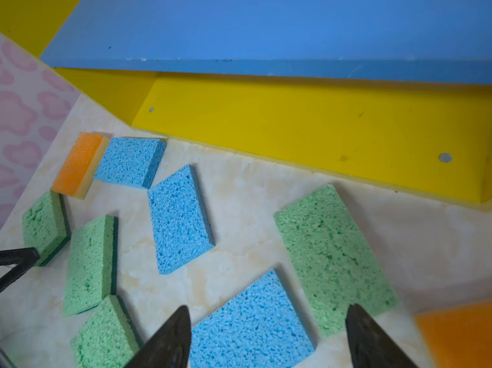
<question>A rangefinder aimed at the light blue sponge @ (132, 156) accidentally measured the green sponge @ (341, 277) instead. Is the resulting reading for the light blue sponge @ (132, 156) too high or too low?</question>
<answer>too low</answer>
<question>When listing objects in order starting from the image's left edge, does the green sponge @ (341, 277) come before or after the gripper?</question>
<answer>after</answer>
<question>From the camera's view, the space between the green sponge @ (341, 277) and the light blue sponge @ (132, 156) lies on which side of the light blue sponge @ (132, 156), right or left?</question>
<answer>right</answer>
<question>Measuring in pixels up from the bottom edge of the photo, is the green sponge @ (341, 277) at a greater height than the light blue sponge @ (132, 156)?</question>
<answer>no</answer>
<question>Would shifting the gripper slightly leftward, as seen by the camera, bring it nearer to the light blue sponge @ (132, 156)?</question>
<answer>yes</answer>
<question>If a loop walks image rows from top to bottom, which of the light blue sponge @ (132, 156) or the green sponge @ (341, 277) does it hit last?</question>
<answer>the green sponge</answer>
